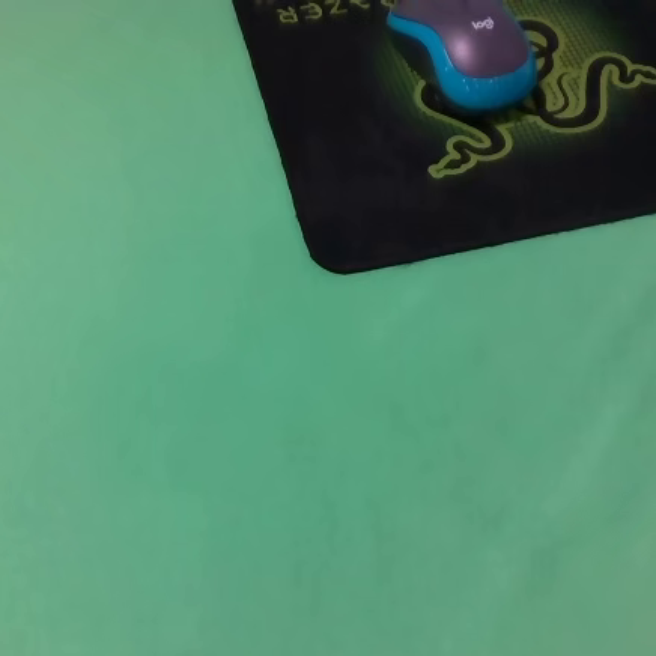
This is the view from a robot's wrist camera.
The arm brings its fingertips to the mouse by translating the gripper 95 millimeters to the right, 41 millimeters up and 404 millimeters forward.
